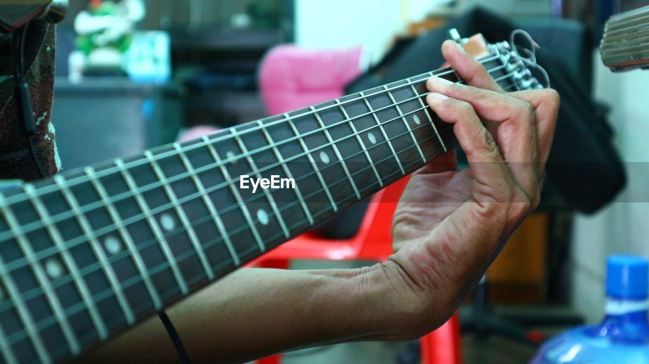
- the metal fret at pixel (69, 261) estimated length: 6.1 cm
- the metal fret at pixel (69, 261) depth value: 32.4 cm
